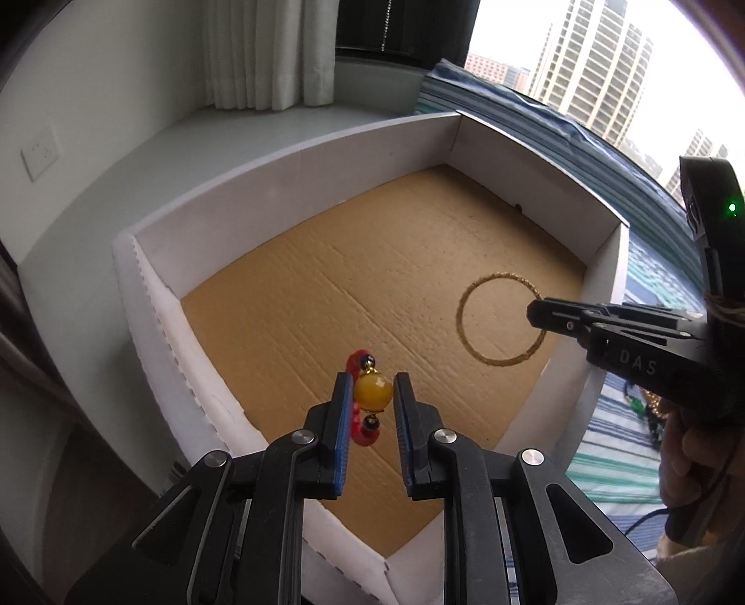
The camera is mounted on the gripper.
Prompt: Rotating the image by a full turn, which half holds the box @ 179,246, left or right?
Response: left

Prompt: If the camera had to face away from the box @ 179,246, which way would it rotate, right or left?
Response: right

